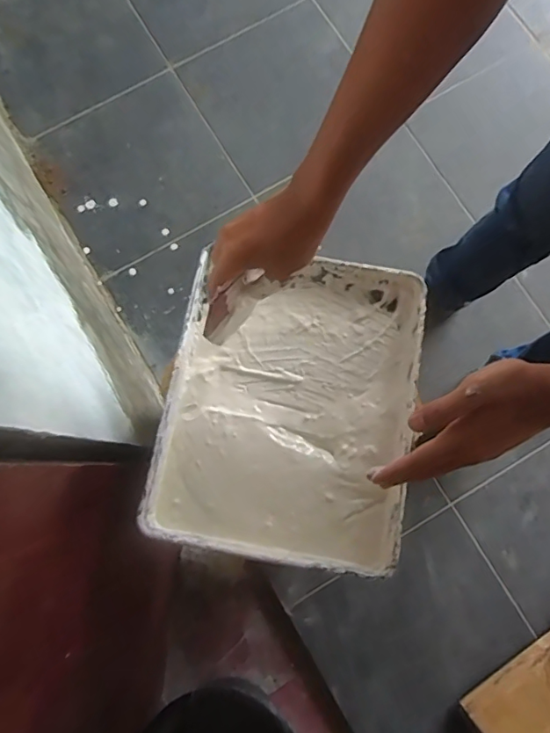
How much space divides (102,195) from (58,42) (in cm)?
39.8

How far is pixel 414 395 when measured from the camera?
58.5 centimetres

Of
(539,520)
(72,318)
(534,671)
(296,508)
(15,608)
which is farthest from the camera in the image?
(539,520)

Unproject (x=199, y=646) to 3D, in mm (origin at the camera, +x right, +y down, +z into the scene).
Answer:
(-145, 542, 1002)

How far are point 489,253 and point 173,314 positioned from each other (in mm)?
642

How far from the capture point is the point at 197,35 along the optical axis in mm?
1239

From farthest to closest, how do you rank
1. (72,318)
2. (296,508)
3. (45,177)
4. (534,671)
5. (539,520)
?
(45,177)
(539,520)
(534,671)
(72,318)
(296,508)

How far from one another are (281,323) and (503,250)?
1.561ft

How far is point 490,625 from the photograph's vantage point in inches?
39.52

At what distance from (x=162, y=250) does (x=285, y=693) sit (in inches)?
36.97

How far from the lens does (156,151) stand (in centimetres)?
120.0

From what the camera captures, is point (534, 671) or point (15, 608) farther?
point (534, 671)

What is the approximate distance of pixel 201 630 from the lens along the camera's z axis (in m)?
1.00

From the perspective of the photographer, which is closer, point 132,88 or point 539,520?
point 539,520

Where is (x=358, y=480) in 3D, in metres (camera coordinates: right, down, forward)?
(0.096, 0.131, 0.594)

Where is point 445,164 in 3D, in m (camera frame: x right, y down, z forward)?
(0.381, -0.452, 1.159)

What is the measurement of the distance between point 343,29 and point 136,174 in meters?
0.59

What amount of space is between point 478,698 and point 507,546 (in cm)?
27.9

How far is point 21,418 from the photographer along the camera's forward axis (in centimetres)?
41.2

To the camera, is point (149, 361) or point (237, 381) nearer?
point (237, 381)

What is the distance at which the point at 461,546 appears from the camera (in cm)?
103.2

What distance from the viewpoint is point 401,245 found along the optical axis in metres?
1.16

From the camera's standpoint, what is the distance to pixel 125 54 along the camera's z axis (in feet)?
4.03
